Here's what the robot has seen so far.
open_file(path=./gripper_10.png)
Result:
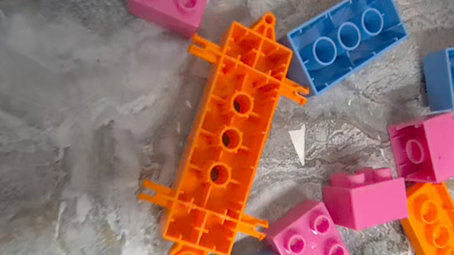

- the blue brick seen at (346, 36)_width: 3.3 cm.
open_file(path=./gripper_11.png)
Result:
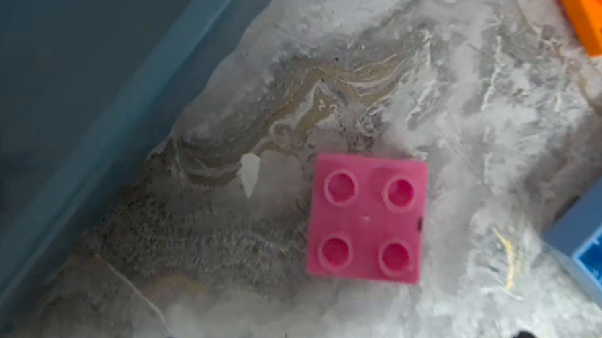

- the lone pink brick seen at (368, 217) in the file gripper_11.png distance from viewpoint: 12.5 cm.
